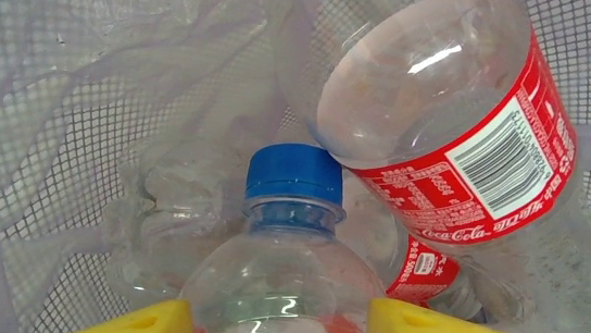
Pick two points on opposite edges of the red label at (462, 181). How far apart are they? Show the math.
Actual span ≈ 5.4 cm
Edges: (405, 225), (562, 105)
Span in the image = √((562 - 405)² + (225 - 105)²) = 198 px
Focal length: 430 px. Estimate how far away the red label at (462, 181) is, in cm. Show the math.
Depth = focal length × actual span / span in the image = 430 × 5.4 / 198 = 11.7 cm
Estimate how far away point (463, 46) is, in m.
0.096
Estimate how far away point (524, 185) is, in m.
0.113
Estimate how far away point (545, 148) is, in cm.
11.1
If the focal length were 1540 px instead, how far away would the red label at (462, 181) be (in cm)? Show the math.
Depth = focal length × actual span / span in the image = 1540 × 5.4 / 198 = 42.0 cm
